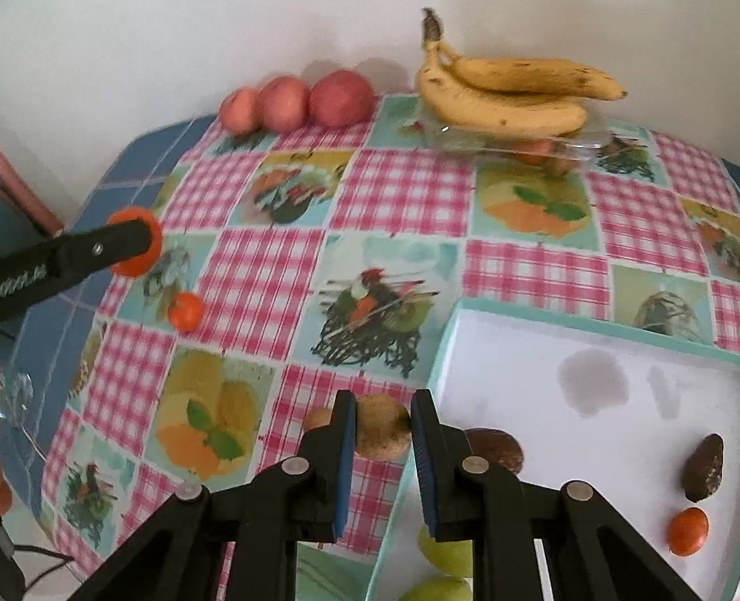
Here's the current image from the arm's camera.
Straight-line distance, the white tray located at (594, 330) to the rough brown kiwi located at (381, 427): eighteen centimetres.
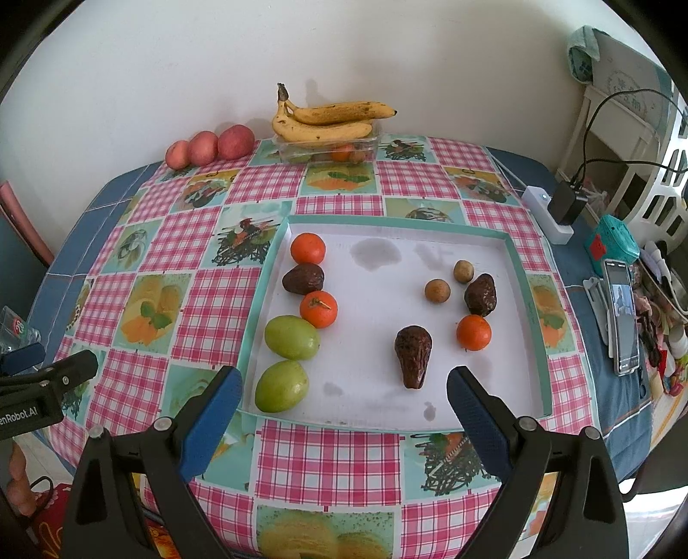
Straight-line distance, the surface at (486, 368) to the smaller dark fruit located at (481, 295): seven centimetres.
